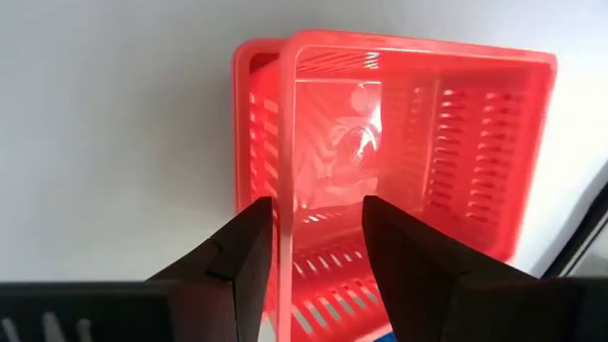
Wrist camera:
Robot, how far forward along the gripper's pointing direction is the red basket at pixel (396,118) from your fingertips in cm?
I'd say 10.8 cm.
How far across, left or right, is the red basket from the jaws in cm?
Something like 5.2 cm right.
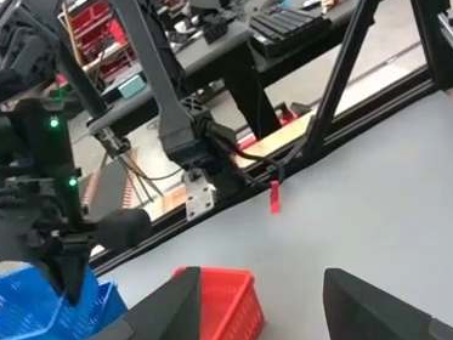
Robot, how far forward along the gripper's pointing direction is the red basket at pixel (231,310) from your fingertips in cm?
I'd say 21.5 cm.
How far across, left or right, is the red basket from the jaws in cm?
Something like 0.8 cm left.
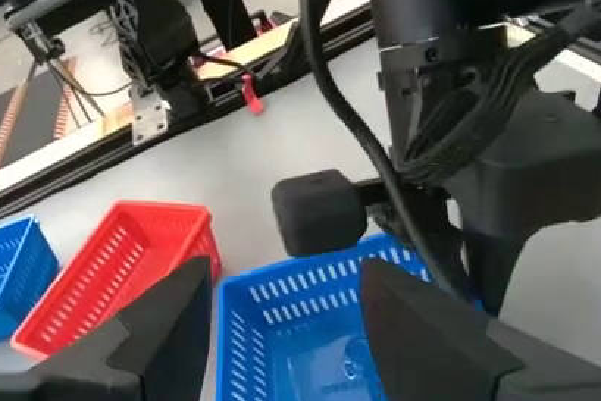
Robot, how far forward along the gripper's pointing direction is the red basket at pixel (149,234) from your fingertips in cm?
I'd say 31.1 cm.
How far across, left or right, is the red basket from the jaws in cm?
Something like 10.0 cm left.
